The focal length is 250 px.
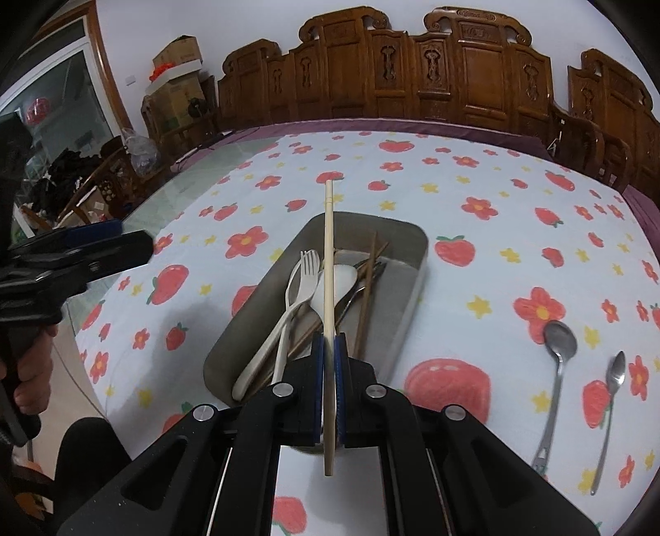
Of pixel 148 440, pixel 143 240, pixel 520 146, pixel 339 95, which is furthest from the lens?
pixel 339 95

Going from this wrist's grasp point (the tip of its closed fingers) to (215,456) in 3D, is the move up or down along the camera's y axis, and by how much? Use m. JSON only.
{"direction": "down", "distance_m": 0.017}

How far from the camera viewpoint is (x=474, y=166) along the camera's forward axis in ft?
1.274

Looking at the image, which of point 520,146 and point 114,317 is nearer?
point 114,317

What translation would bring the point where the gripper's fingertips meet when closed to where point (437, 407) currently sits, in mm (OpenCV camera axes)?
(82, 63, 34)

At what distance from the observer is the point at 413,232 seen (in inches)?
8.90

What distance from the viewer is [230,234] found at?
0.372 meters

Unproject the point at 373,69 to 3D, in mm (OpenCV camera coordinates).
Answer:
(223, -1037, 930)

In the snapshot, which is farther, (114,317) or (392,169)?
(392,169)

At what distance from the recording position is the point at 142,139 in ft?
4.099

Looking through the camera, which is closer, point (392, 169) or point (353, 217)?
point (353, 217)

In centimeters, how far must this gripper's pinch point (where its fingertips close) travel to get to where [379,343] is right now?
9.4

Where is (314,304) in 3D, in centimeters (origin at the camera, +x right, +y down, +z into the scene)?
(-1.2, 2.3, 22.2)

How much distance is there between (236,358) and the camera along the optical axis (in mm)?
195

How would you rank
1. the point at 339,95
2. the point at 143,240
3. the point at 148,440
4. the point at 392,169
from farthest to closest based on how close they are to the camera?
the point at 339,95, the point at 392,169, the point at 148,440, the point at 143,240

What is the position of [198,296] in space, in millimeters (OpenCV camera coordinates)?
(-166, 23, 294)

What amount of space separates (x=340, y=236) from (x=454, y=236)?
0.140 meters

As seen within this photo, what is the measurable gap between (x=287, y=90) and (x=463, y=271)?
1.518 metres

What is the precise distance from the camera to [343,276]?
22.9 centimetres

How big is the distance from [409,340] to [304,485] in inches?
5.81

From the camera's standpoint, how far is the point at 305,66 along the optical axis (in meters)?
1.064

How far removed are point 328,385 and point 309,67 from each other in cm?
155.9

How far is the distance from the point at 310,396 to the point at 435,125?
1.152 m

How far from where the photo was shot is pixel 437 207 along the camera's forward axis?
0.321 meters

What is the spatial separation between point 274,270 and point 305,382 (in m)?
0.150

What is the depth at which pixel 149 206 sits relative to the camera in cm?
60.1

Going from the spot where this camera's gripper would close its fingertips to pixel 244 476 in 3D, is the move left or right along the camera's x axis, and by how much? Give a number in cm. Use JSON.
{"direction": "left", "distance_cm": 2.1}
